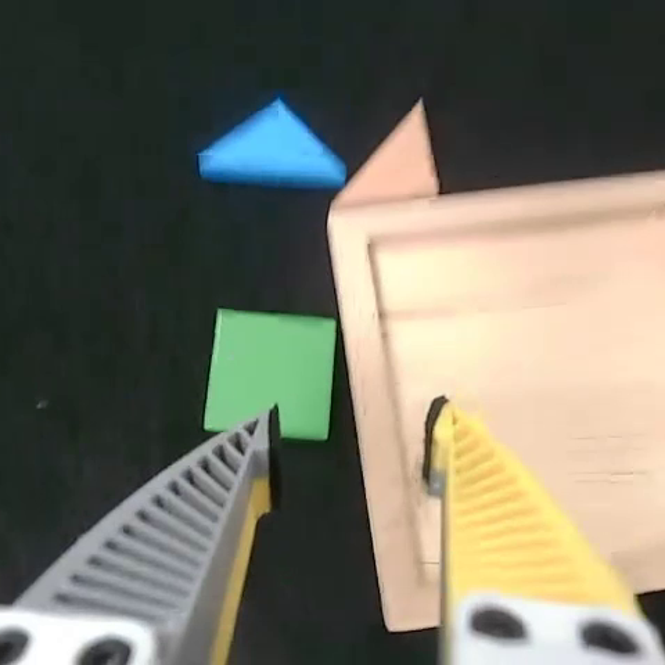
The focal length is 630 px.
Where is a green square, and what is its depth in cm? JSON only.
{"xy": [270, 371], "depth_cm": 17.9}
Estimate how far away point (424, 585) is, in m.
0.170
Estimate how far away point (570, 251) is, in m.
0.198
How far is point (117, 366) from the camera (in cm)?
18.6
